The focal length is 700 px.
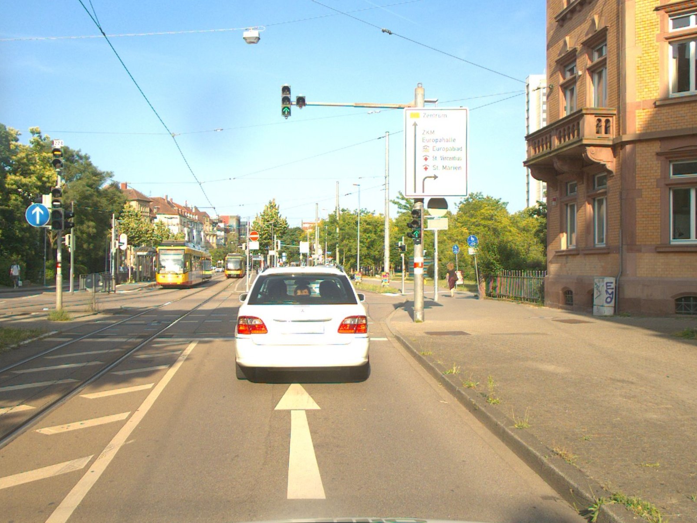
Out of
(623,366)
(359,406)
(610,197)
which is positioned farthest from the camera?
(610,197)

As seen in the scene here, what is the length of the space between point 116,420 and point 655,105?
55.3 ft

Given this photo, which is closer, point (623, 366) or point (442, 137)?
point (623, 366)

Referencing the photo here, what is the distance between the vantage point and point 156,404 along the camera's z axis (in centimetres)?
786

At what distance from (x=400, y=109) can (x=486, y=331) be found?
6.95 metres

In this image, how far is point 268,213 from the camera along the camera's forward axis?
56662 millimetres

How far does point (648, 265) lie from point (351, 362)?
531 inches

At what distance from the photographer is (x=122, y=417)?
7133mm

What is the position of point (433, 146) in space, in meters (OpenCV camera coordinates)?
(2.38, -3.09, 19.81)

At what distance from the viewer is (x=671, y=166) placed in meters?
18.9

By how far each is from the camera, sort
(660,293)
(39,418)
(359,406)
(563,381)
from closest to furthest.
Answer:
(39,418), (359,406), (563,381), (660,293)

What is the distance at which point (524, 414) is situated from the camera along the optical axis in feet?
22.2

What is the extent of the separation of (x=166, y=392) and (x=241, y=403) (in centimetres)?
127

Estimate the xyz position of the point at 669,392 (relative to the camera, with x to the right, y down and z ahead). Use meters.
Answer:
(3.54, 1.37, 7.84)

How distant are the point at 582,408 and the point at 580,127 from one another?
15.0 meters

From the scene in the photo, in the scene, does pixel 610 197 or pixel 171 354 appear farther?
pixel 610 197

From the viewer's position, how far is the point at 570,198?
907 inches

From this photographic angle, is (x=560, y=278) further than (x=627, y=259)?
Yes

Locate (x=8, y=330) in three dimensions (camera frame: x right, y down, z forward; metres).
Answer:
(-7.57, 1.45, 15.50)

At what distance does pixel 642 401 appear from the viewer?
7409 millimetres

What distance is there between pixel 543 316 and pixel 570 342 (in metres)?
7.01

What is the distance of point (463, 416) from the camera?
7.34 m

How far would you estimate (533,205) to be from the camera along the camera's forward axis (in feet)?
193
